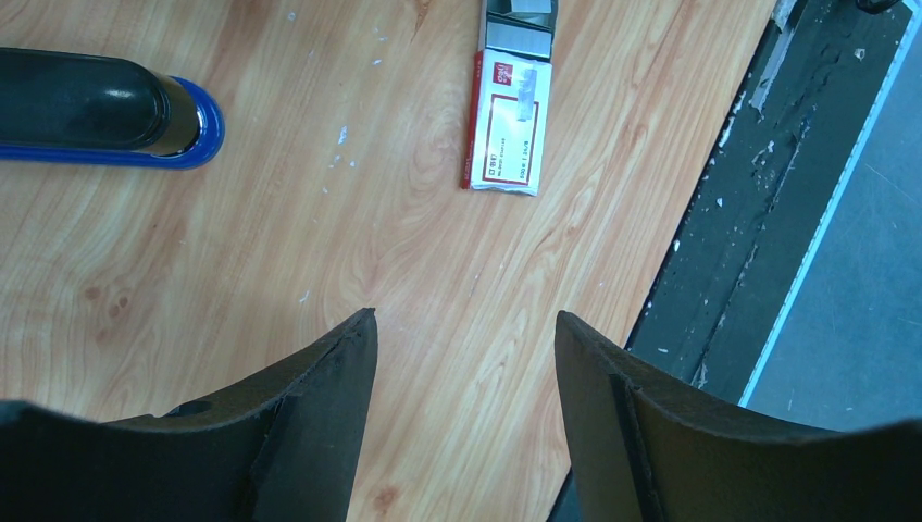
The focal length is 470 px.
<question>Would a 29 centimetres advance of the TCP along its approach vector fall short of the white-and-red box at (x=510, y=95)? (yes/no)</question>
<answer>No.</answer>
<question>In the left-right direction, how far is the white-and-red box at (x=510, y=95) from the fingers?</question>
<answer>Roughly 21 millimetres right.</answer>
